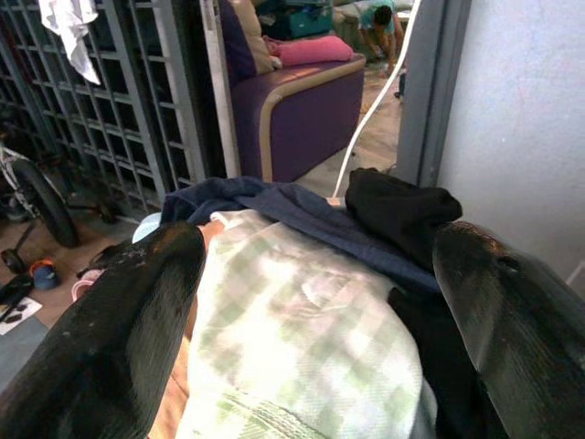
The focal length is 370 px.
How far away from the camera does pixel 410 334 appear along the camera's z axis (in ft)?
0.654

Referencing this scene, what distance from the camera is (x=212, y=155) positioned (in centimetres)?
119.7

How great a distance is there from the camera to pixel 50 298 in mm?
1172

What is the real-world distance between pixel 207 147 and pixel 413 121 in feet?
2.179

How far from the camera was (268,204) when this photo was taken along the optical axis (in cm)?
32.2

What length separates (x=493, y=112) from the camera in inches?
25.93

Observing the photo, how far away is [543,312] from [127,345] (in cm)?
7.0

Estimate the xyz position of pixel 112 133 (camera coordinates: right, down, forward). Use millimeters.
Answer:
(-635, -289, 1292)

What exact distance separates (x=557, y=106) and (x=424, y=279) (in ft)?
1.771

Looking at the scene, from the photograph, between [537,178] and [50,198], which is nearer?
[537,178]

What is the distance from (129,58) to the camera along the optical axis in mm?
1045

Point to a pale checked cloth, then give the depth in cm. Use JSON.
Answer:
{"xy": [302, 339], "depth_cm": 20.0}

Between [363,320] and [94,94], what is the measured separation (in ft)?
4.402

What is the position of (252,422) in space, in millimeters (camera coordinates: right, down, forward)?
(-20, 94, 170)

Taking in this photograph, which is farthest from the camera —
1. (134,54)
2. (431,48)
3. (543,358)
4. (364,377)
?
(134,54)

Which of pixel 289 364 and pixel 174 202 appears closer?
pixel 289 364

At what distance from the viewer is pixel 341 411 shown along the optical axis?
0.567 feet

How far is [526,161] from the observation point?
0.664 meters
